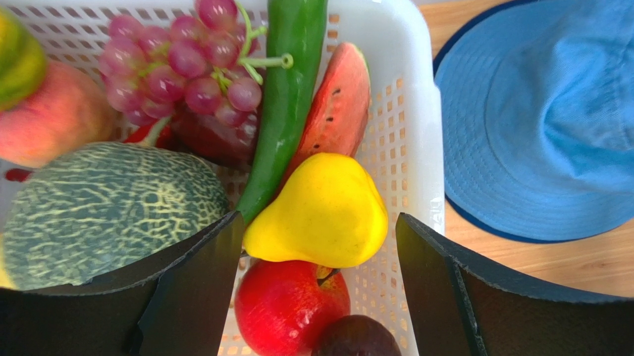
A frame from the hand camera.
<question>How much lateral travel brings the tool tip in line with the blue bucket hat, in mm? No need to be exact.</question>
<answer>Estimate: 134mm to the right.</answer>
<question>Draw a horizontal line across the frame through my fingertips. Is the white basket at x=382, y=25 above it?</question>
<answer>Yes.</answer>
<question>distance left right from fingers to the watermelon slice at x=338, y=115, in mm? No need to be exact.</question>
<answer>Looks like 10mm to the right.</answer>
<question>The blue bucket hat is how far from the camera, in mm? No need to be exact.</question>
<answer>202mm, roughly.</answer>
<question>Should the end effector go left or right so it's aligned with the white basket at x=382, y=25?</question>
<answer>The white basket? right.</answer>
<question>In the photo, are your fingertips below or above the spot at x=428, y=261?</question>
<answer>The fingertips appear above the spot at x=428, y=261 in the photo.</answer>
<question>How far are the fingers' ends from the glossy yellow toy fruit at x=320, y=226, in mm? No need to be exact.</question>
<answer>About 5mm.</answer>
